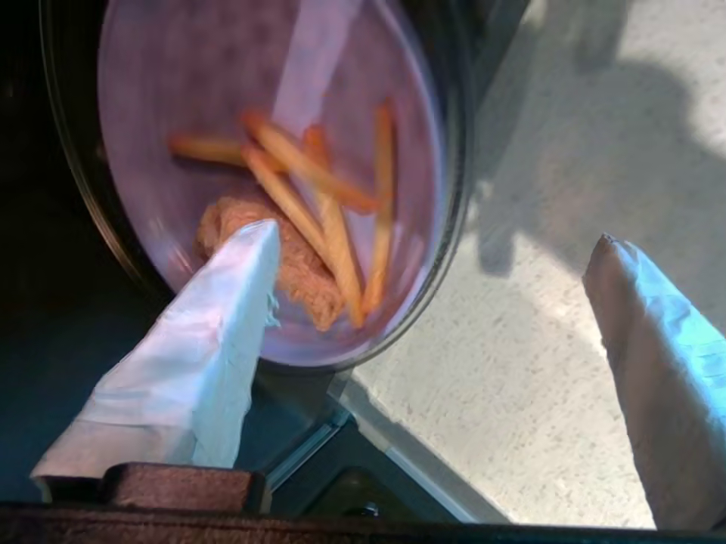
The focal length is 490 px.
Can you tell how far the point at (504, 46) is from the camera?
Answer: Around 21.4 cm.
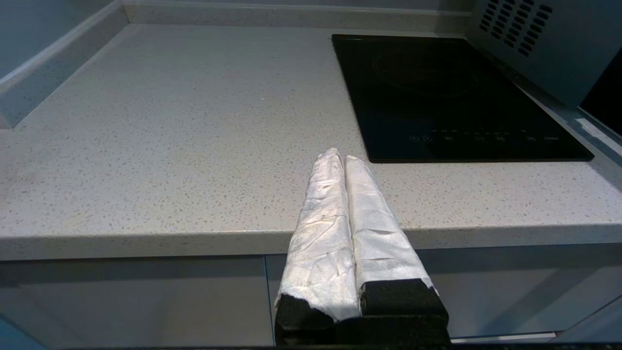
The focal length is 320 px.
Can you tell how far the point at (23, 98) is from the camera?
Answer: Around 36.7 cm.
